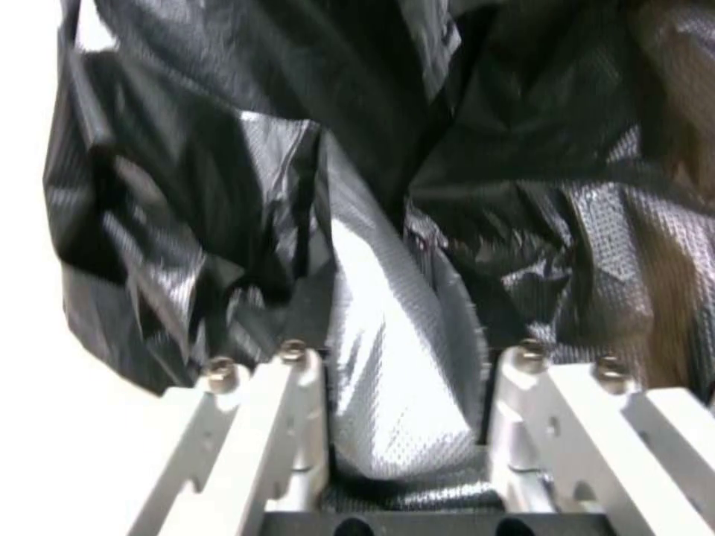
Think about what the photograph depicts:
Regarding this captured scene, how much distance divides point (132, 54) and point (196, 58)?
0.02 m

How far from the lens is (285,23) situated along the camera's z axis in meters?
0.13

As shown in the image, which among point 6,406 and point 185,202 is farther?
point 6,406

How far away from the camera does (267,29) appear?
0.411ft

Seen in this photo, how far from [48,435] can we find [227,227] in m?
0.17

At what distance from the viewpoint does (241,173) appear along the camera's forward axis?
129 mm

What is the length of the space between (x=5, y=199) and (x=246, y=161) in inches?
5.59

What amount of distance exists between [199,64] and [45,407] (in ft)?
0.58

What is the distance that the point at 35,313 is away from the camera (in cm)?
18.9

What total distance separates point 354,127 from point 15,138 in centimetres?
16.8

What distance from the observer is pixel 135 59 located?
0.12m

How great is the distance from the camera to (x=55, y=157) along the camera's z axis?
110mm

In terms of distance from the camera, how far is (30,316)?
0.19 meters

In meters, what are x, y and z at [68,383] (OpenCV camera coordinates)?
(-0.160, 0.048, 0.199)

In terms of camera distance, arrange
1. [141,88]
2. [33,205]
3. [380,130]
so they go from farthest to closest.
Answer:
[33,205] → [380,130] → [141,88]

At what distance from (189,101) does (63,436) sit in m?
0.18

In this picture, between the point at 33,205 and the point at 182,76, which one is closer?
the point at 182,76

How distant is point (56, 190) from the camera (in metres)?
0.11

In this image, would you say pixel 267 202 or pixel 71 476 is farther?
pixel 71 476

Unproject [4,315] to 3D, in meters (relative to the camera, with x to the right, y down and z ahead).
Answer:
(-0.182, 0.019, 0.185)

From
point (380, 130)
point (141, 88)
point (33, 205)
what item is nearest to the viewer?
point (141, 88)

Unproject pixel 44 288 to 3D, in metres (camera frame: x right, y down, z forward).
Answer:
(-0.165, 0.008, 0.188)

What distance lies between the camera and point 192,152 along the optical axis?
0.402 ft
